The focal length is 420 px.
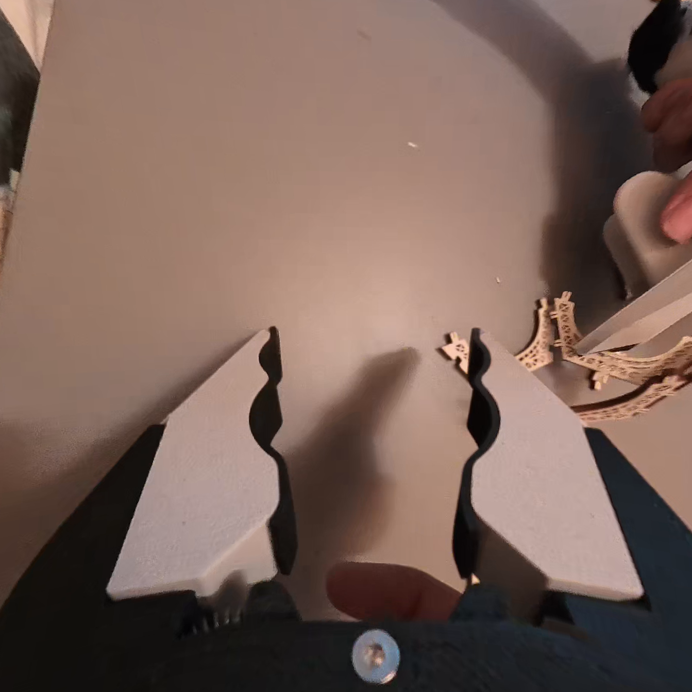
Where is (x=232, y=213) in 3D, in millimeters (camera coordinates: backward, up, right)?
(-158, 48, -41)

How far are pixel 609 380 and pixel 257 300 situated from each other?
0.180 meters

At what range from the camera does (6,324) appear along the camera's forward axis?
13.4cm

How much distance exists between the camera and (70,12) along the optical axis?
0.150 m

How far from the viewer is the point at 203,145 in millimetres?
158

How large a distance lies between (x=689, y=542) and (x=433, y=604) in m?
0.107

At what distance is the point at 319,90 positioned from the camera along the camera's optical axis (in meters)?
0.174

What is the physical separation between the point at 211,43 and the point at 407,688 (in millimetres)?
199

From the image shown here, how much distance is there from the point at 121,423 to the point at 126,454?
0.204 feet

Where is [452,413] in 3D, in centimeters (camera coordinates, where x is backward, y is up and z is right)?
(-17.6, -3.0, 4.7)

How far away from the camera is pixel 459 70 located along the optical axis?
197 mm

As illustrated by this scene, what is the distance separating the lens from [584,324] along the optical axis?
205mm

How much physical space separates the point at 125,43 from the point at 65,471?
5.67 inches

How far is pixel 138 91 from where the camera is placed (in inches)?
6.02

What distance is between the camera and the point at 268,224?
16.1 centimetres

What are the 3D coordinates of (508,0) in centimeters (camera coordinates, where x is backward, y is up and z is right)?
(-21.0, 17.1, 8.2)

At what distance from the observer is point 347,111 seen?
0.177m

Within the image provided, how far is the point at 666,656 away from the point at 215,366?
13.7cm
